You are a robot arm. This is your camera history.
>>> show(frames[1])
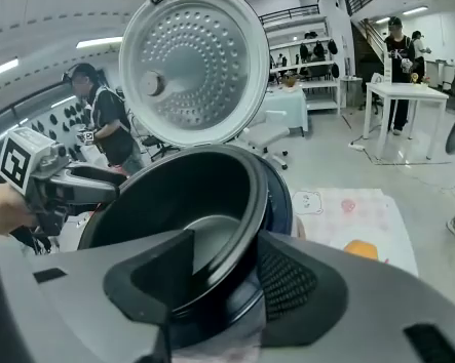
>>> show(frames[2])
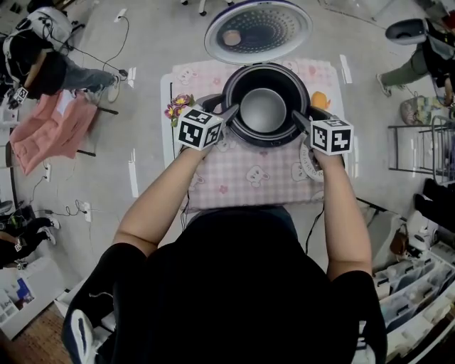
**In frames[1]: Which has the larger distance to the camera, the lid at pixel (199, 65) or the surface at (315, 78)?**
the surface at (315, 78)

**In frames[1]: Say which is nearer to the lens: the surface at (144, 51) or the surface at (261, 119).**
the surface at (144, 51)

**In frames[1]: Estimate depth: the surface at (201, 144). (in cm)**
~25.9 cm

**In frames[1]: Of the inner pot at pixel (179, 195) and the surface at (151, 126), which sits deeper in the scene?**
the surface at (151, 126)

